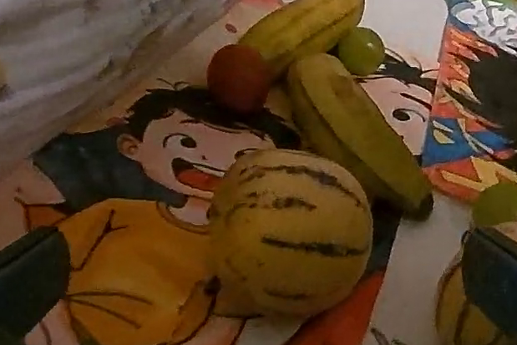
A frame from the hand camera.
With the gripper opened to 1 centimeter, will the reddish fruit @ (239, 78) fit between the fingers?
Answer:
Nope
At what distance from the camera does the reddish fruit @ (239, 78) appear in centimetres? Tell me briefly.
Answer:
The depth of the reddish fruit @ (239, 78) is 27.7 centimeters.
